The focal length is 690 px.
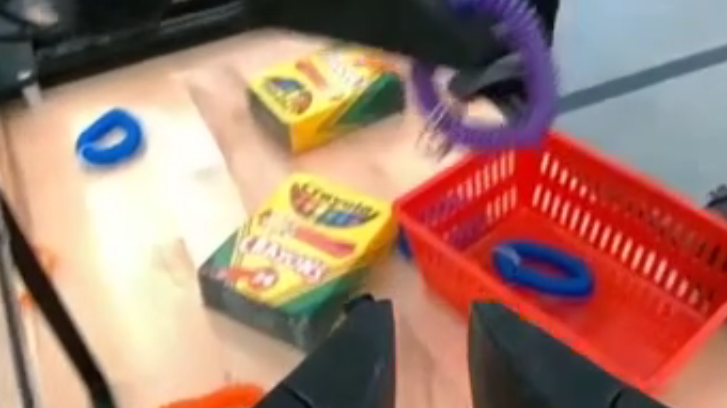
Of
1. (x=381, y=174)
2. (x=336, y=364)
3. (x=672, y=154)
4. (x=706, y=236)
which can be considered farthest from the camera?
(x=672, y=154)

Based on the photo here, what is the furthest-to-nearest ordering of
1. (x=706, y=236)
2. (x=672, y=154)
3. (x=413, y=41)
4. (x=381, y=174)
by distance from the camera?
(x=672, y=154) > (x=381, y=174) > (x=706, y=236) > (x=413, y=41)

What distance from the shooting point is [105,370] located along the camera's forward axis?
1.185 feet

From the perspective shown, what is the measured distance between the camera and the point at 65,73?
1.861 ft

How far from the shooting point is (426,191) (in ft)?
1.197

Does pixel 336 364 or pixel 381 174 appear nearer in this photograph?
pixel 336 364

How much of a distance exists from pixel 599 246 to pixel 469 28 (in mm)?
223

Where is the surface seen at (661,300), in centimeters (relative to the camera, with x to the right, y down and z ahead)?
(15.9, 5.1, 36.6)

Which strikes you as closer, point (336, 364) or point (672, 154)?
point (336, 364)

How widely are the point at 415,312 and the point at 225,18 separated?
0.348m

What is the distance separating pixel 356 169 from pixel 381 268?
92 millimetres

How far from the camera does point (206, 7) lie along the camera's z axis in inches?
24.23

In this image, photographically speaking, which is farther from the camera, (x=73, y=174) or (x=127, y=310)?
(x=73, y=174)

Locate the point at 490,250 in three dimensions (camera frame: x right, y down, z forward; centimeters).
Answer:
(7.3, 2.7, 39.7)

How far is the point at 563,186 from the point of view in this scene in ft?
1.307

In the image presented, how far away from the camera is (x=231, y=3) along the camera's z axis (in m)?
0.620

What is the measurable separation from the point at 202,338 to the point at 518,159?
0.206 meters

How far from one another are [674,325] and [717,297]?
0.083 ft

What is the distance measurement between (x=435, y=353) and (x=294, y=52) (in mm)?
321

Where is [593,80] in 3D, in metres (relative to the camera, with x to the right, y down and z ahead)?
(0.676, -0.364, 2.031)

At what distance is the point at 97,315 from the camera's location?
388 mm

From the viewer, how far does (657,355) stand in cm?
34.2

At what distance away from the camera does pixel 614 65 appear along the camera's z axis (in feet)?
6.830
